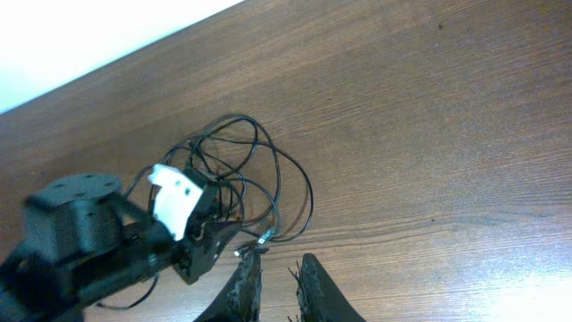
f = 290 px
- Which lies at a shorter distance from the camera: point (398, 88) or point (173, 236)? Answer in JSON.
- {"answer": "point (173, 236)"}
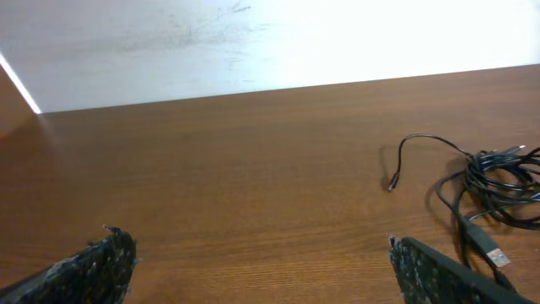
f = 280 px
- Which lies at a shorter distance from the camera: point (402, 105) or point (375, 235)? Answer in JSON.
- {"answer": "point (375, 235)"}
